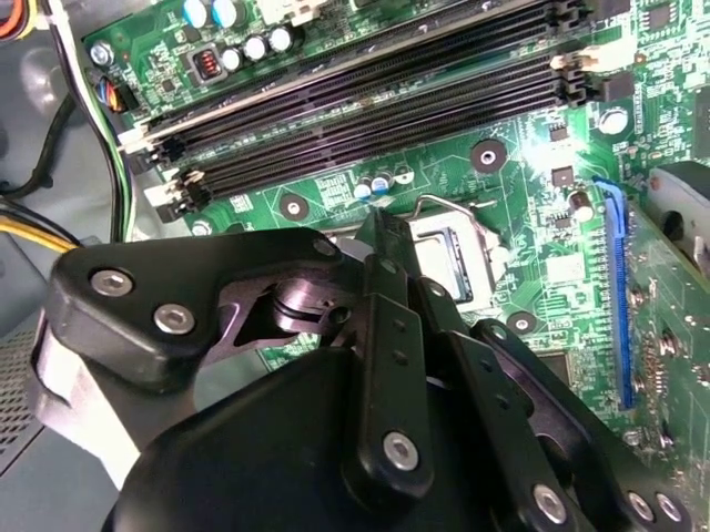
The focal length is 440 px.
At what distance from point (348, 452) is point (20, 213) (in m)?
0.15

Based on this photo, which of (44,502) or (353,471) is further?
(44,502)

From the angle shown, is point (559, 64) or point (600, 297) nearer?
point (559, 64)

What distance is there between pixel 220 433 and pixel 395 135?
4.54 inches

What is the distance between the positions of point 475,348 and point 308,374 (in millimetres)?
40

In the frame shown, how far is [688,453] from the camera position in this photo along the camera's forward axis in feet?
0.42

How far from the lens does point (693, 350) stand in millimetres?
108

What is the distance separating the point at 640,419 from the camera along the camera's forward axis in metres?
0.18

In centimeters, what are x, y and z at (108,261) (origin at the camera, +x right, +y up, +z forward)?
(-4.2, 0.0, 7.5)

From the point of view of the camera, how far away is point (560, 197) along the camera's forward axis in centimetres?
15.4

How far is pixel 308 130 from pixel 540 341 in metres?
0.13

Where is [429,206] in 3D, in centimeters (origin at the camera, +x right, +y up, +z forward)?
(2.8, 2.1, 16.5)

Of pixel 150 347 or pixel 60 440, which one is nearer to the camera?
pixel 150 347

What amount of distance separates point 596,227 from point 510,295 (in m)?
0.04

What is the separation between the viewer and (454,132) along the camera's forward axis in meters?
0.15

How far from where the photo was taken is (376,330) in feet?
0.29

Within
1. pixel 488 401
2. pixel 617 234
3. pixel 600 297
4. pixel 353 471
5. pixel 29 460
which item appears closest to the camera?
pixel 353 471

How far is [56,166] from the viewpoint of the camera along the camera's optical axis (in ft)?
0.64

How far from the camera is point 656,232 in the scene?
11.7cm

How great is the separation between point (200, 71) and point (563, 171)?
126 mm

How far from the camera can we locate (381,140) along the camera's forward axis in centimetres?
15.0

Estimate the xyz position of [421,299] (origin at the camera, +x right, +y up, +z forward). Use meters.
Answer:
(0.018, -0.010, 0.121)

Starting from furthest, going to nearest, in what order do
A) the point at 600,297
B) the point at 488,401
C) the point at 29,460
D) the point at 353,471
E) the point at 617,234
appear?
the point at 600,297, the point at 617,234, the point at 29,460, the point at 488,401, the point at 353,471
